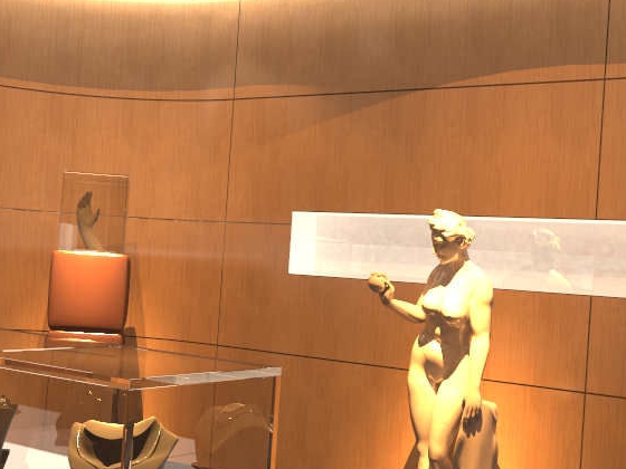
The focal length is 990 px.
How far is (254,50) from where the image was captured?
663 centimetres

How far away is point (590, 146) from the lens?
535 centimetres

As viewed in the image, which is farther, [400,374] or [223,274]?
[223,274]

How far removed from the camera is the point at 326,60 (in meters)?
6.31

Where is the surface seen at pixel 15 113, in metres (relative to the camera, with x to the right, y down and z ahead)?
(-2.05, -0.83, 6.75)

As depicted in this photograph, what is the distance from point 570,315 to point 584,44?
1460 millimetres

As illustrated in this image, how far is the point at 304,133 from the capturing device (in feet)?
20.9

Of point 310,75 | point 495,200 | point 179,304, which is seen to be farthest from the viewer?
point 179,304

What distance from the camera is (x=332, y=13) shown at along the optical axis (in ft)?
20.7

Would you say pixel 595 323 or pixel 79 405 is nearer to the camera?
pixel 79 405

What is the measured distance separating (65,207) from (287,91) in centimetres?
161

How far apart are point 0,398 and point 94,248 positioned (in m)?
3.73

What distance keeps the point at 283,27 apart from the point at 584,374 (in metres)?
2.92

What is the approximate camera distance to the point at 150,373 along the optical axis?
7.70 ft

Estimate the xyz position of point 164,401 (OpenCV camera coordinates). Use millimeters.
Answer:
(-348, 392, 2308)

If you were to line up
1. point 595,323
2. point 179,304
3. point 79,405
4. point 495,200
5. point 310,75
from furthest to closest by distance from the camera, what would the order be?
point 179,304 → point 310,75 → point 495,200 → point 595,323 → point 79,405

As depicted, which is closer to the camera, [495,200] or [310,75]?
[495,200]

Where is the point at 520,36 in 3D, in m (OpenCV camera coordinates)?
(1.16, -1.11, 5.61)

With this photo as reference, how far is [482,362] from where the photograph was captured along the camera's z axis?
192 inches

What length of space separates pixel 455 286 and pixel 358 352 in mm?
1215

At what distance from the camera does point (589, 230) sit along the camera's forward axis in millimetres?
5333

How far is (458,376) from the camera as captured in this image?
5.04 meters

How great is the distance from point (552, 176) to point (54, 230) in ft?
11.2
